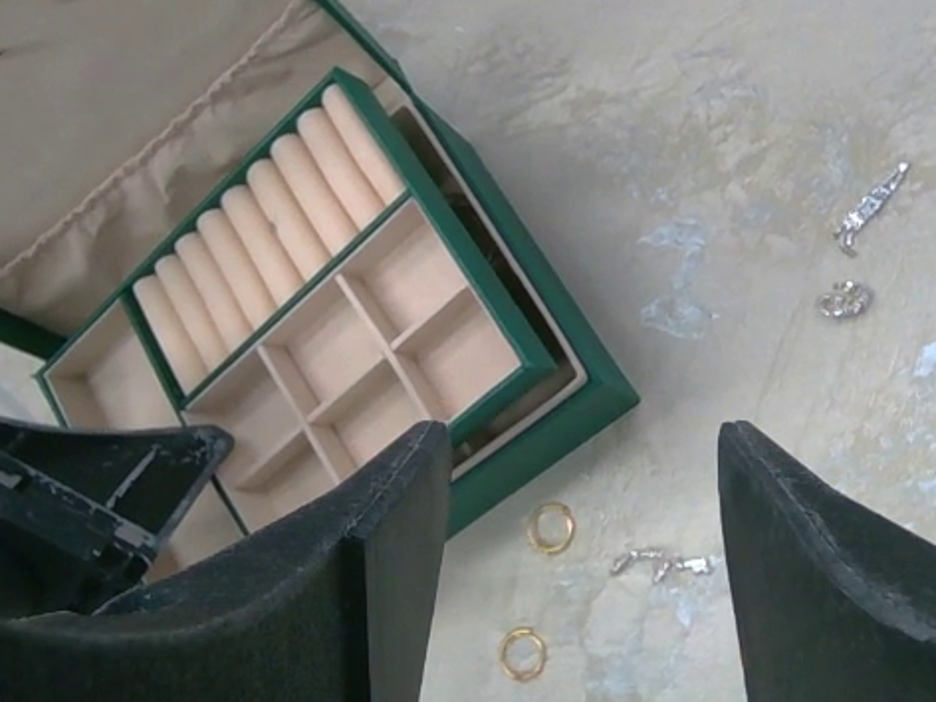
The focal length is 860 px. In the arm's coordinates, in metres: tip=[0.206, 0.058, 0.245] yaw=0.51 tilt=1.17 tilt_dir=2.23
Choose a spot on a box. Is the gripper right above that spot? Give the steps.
Box: pixel (28, 90)
Going straight down, the gripper lands at: (772, 515)
Error right in the picture ~ -0.269 m
Error up in the picture ~ 0.166 m
Picture right, in the arm's axes = (cos(yaw), sin(yaw)) = (cos(0.51), sin(0.51)) = (0.873, 0.488)
Picture up, in the arm's axes = (-sin(yaw), cos(yaw)) = (-0.488, 0.873)
Move = error right * picture right + error up * picture up = -0.269 * (0.873, 0.488) + 0.166 * (-0.488, 0.873) = (-0.316, 0.014) m
Goal = tip + move = (0.206, 0.058) + (-0.316, 0.014) = (-0.110, 0.072) m
Length of the move = sqrt((-0.316)**2 + 0.014**2) = 0.316 m
Lined up (within 0.02 m)? 0.316 >= 0.02, so no
